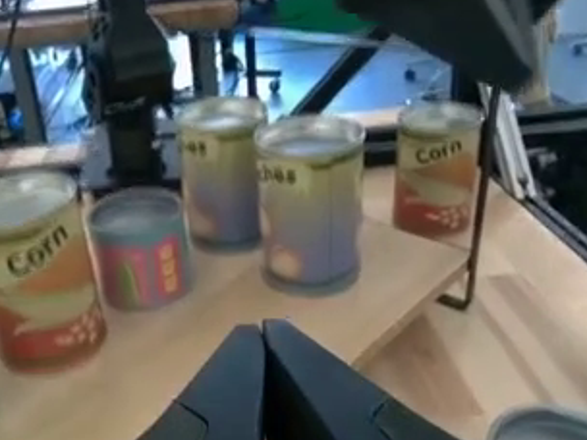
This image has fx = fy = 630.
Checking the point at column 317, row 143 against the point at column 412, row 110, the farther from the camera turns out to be the point at column 412, row 110.
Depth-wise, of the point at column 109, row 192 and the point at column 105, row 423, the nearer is the point at column 105, row 423.
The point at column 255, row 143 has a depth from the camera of 0.381 meters.
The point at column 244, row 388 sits 0.078 meters from the camera.
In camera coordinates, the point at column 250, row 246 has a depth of 0.455 meters.
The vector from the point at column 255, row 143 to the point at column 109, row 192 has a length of 0.298 meters.
